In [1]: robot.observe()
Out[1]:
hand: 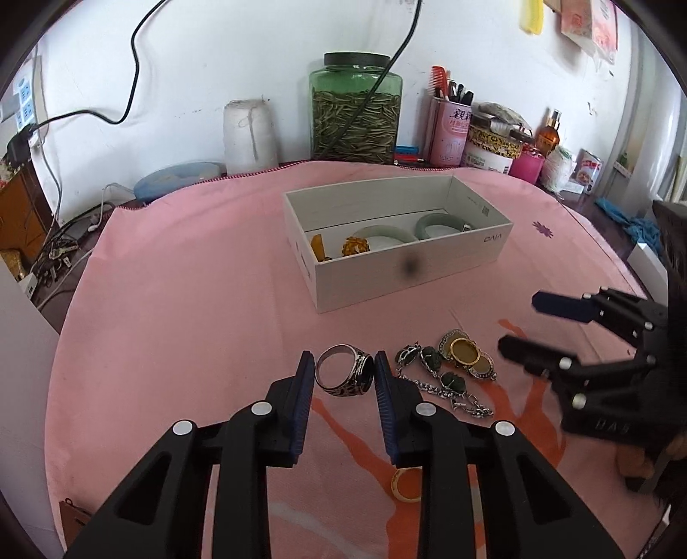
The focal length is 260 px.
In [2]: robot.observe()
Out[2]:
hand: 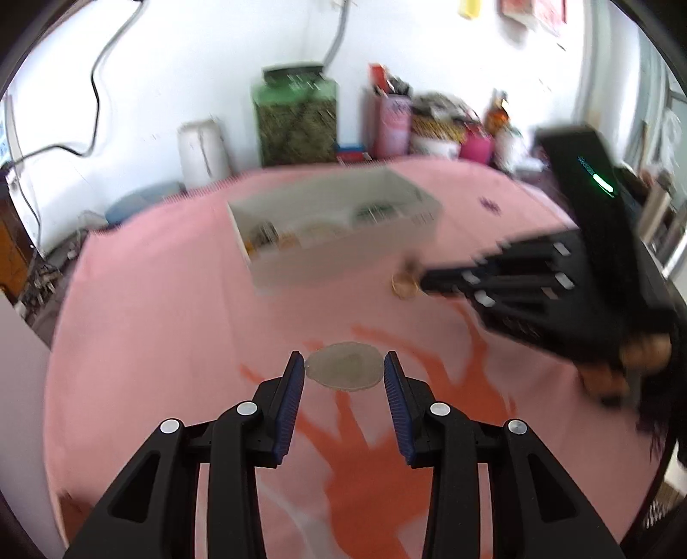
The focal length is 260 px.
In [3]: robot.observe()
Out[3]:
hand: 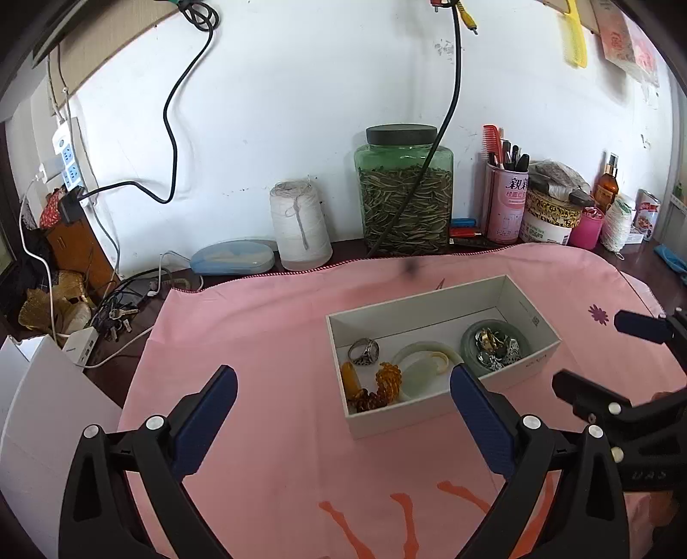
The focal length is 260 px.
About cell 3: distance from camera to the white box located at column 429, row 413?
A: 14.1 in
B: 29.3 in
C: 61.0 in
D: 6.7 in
D: 6.7 in
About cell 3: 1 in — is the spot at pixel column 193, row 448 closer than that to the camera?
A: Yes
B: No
B: No
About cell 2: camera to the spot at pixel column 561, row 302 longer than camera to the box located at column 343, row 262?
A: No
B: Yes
A: No
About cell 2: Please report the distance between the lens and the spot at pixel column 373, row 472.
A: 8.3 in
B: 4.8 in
B: 4.8 in
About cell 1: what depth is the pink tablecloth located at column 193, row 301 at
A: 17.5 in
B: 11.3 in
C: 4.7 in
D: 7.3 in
D: 7.3 in
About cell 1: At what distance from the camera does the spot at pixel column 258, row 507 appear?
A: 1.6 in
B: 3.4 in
A: 1.6 in
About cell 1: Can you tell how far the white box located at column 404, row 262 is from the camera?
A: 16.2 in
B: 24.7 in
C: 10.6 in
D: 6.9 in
D: 6.9 in
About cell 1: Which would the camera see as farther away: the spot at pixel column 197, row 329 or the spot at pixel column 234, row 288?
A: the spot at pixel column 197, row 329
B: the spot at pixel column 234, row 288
B: the spot at pixel column 234, row 288
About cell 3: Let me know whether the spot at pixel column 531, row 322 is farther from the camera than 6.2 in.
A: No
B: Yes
B: Yes
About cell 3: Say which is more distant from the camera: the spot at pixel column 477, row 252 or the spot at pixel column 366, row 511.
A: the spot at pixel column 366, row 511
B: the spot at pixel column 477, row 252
B: the spot at pixel column 477, row 252
